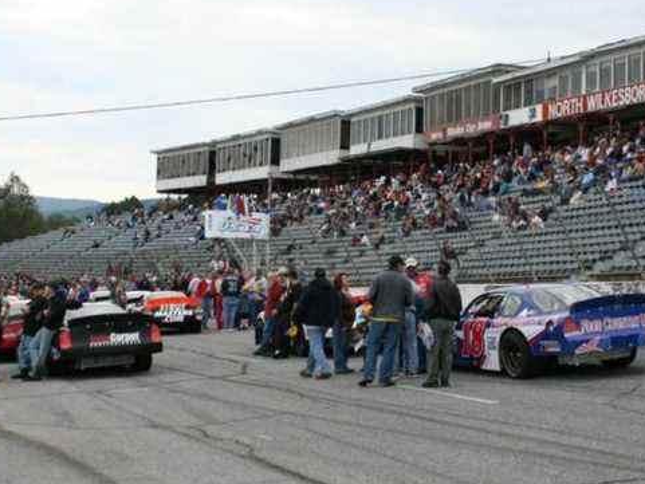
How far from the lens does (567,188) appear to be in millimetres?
30427

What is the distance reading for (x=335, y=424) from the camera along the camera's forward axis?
1022 cm

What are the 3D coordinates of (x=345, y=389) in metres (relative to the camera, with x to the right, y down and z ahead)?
(0.30, 1.91, 13.36)

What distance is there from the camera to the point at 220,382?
14.7 m

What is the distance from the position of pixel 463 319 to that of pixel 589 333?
7.43 ft

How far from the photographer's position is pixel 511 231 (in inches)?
1158

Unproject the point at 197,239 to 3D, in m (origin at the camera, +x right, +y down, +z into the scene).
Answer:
(-5.91, -0.13, 49.46)

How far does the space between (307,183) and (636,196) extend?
4647 centimetres

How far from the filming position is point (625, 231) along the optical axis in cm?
2432

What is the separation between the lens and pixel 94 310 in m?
16.4

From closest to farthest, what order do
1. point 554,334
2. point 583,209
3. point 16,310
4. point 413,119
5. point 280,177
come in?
point 554,334 → point 16,310 → point 583,209 → point 413,119 → point 280,177

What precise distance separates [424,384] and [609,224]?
14208 mm

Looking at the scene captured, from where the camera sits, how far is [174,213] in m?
63.9

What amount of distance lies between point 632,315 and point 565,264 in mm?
12169

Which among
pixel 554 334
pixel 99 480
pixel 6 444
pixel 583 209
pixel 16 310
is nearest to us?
pixel 99 480

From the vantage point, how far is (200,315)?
27915 mm

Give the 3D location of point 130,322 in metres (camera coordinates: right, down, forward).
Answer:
(-2.97, 1.25, 16.25)

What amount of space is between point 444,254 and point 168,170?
57.4 m

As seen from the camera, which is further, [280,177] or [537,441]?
[280,177]

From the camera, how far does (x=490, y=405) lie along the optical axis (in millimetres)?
11156

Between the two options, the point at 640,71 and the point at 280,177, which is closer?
the point at 640,71

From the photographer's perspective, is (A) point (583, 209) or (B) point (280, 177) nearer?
(A) point (583, 209)

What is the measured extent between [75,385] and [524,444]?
8260 mm
